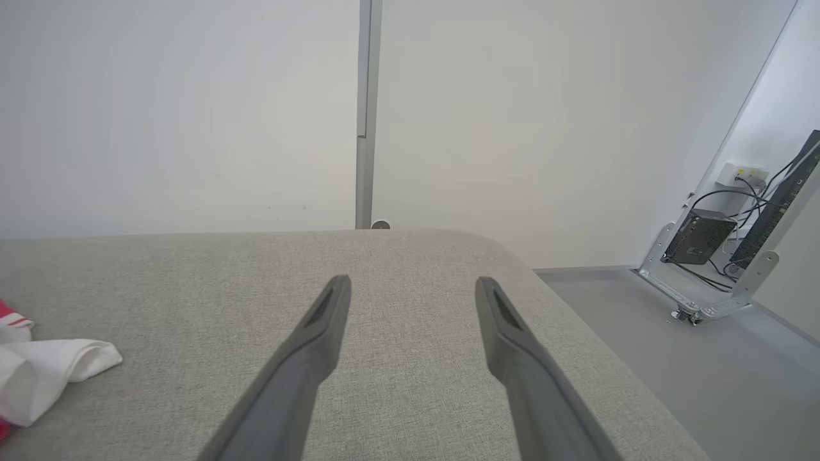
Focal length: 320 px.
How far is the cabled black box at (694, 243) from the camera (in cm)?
119.5
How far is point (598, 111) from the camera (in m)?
0.719
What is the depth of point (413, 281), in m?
0.344
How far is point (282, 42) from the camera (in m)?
0.477
